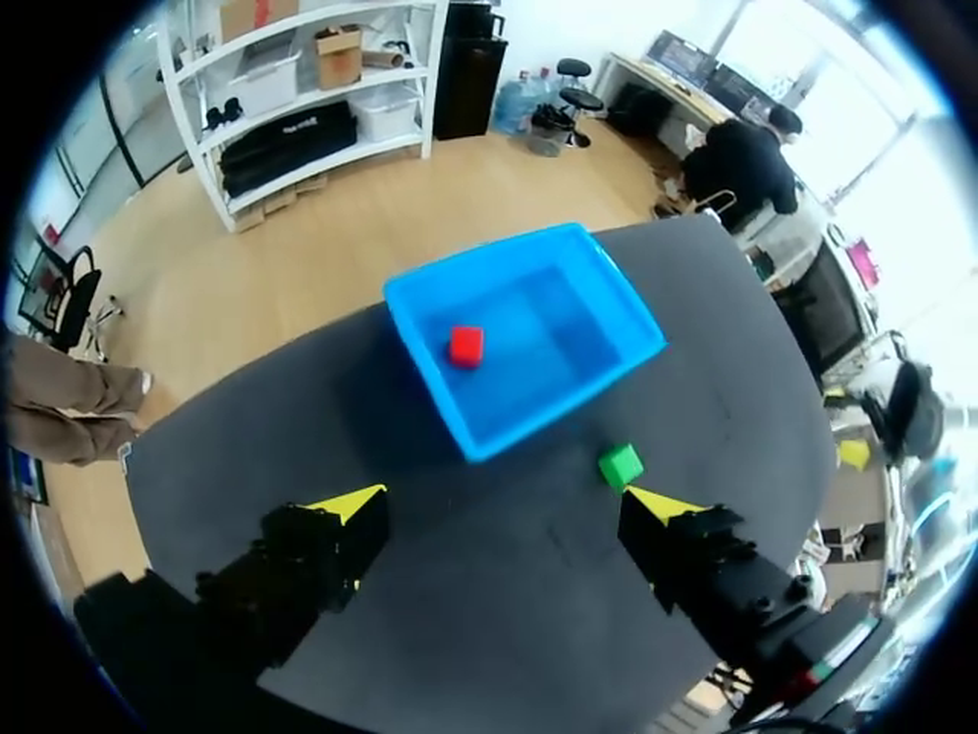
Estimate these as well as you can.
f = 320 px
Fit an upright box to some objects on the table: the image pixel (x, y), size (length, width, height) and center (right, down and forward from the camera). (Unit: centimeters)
- green cube: [621, 465], [4.0, 3.3, 2.9], [12.9, 10.1, 29.4] cm

